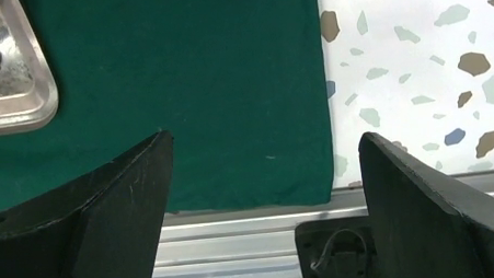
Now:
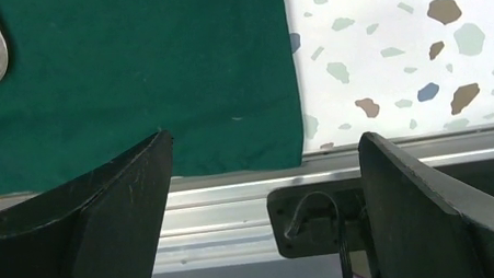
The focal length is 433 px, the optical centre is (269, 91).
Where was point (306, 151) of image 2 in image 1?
[334, 188]
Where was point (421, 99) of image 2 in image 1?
[447, 143]
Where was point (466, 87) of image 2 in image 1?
[491, 133]
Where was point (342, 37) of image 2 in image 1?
[375, 85]
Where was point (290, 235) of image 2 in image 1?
[318, 269]
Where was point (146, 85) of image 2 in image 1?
[186, 125]
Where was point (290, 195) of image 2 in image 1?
[318, 229]
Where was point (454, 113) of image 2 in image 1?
[478, 156]
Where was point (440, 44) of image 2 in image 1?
[469, 93]
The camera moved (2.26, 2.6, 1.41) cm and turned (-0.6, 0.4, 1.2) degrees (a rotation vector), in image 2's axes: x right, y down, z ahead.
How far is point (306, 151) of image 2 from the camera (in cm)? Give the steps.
In image 1: (334, 188)
Lens distortion: small
Without the rotation = (334, 188) rotated by (0.6, -0.4, -1.2) degrees = (333, 182)
Parallax in y = 182 - 151 = 31 px
Pixels from centre = 182 - 91 = 91 px
Depth = (focal length × move down - pixels from centre × move ahead) / parallax = (433 × 2.6 - 91 × 1.41) / 31 = (1125.8 - 128.31) / 31 = 997.49 / 31 = 32.2 cm
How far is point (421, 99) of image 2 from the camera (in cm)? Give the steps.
In image 1: (447, 143)
Lens distortion: small
Without the rotation = (447, 143) rotated by (0.6, -0.4, -1.2) degrees = (444, 135)
Parallax in y = 135 - 99 = 36 px
Pixels from centre = 135 - 91 = 44 px
Depth = (focal length × move down - pixels from centre × move ahead) / parallax = (433 × 2.6 - 44 × 1.41) / 36 = (1125.8 - 62.04) / 36 = 1063.76 / 36 = 29.5 cm
